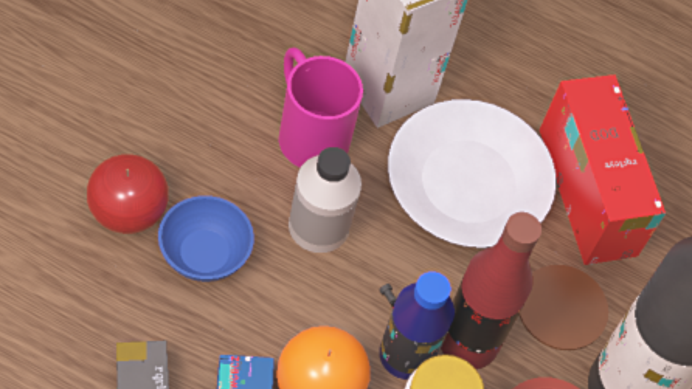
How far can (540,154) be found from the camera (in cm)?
151.5

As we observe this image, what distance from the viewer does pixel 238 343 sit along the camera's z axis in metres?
1.392

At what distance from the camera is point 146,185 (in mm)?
1388

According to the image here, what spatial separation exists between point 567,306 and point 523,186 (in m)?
0.136

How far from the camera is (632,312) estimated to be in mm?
1292

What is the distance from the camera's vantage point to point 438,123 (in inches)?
60.04

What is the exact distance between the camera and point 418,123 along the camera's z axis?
1515 mm

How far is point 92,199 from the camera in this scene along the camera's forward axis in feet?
4.568

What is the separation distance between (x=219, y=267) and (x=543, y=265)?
0.320 metres

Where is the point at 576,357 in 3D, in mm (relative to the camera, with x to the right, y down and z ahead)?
(223, 158, 1428)

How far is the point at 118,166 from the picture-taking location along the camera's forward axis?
54.79 inches

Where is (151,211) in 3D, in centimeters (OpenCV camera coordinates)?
(-17.9, 1.6, 139.3)

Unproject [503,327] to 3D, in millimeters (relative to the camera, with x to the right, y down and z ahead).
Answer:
(141, 120, 1330)

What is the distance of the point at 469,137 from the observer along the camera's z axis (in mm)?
1532
